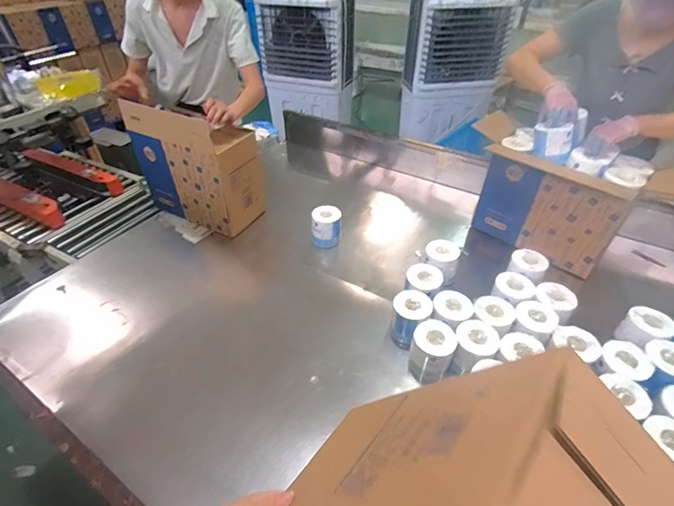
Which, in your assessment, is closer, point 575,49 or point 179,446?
point 179,446

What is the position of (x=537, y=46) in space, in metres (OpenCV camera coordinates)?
(0.680, -0.701, 1.257)

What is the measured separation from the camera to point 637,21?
39.31 inches

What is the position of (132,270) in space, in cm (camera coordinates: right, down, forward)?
(-69.7, 5.9, 126.3)

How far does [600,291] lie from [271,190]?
1.582 m

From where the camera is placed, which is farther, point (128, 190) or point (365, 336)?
point (128, 190)

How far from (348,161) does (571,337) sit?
152.8cm

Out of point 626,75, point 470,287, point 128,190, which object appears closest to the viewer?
point 626,75

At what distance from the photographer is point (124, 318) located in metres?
1.147

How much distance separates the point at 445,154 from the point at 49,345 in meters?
1.576

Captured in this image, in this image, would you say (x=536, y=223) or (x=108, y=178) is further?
(x=108, y=178)

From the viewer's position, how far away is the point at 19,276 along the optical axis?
195.1 centimetres

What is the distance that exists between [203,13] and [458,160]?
1.112 meters

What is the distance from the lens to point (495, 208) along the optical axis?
1327mm

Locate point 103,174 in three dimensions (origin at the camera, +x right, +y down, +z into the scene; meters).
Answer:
(-1.259, -0.422, 1.997)

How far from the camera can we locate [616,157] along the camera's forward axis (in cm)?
107.7

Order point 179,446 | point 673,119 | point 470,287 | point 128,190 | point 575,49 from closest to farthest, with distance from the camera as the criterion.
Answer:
point 179,446 → point 673,119 → point 575,49 → point 470,287 → point 128,190

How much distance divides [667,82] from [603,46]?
8.05 inches

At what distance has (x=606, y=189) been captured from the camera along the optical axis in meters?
1.021

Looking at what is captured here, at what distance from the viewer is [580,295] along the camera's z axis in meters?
1.247

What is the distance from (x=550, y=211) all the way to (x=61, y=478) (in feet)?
6.971

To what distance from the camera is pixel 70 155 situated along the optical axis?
2155 mm

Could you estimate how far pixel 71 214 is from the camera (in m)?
1.783
